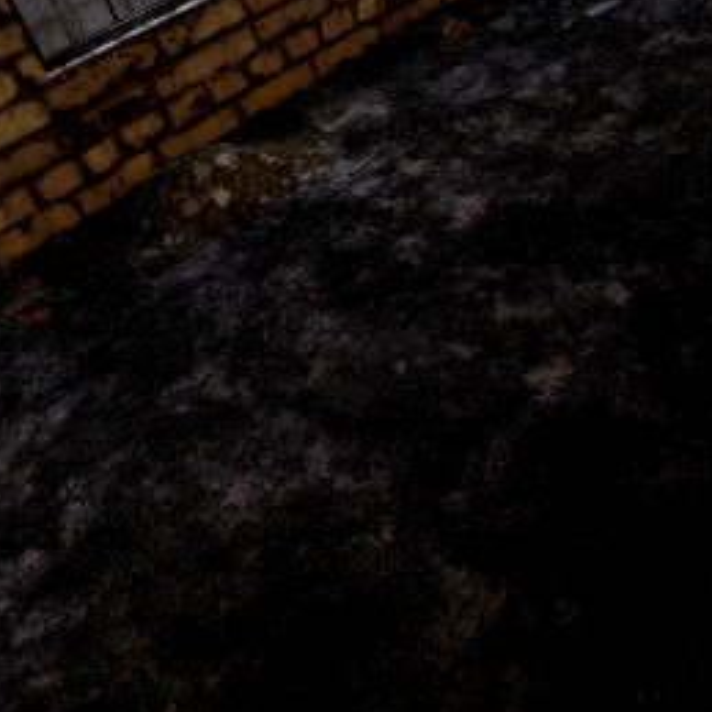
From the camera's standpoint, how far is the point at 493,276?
4912 mm

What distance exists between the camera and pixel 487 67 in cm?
733

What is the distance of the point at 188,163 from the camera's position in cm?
674

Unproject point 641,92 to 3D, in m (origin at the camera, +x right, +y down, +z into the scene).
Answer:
(2.06, -1.87, 6.11)

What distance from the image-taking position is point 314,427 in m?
4.38

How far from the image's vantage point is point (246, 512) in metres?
4.07

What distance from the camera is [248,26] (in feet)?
25.1

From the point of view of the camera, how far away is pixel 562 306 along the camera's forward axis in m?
4.50

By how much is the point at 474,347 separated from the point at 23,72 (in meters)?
4.25

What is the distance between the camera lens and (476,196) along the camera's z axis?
18.6 ft

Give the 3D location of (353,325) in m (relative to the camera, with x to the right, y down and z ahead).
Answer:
(0.01, -0.17, 4.97)

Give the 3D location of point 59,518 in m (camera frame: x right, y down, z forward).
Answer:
(-1.43, 0.80, 4.48)

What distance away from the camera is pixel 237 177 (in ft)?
21.8
